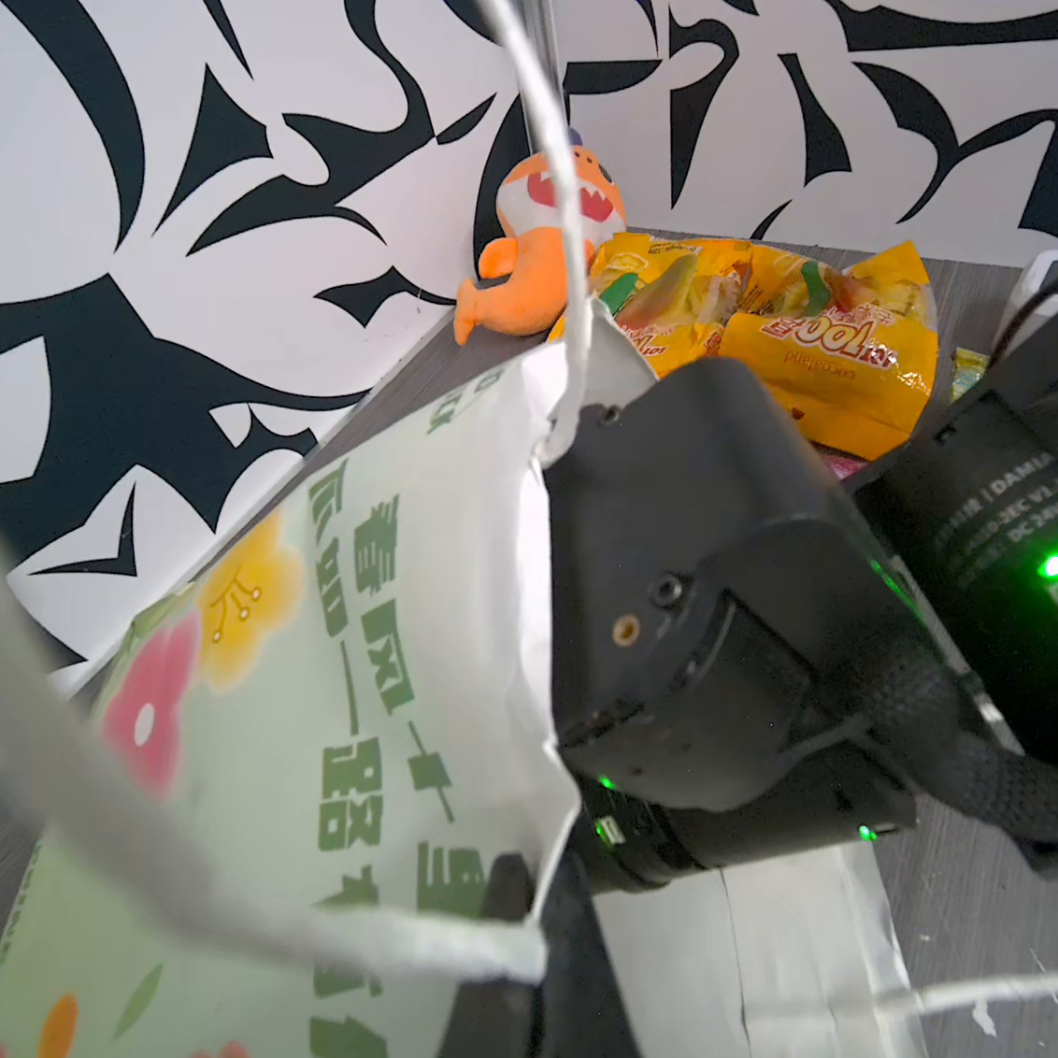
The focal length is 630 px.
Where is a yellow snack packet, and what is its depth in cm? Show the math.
Location: (836, 340)
Edge pixels: (827, 266), (830, 446)
Span in the image = √((830 - 827)² + (446 - 266)²) = 180 px
True span ≈ 11.6 cm
Distance from the camera = focal length · true span / span in the image = 630 · 11.6 / 180 = 40.6 cm
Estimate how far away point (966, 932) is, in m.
0.259
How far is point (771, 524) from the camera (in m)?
0.086
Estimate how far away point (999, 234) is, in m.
0.563
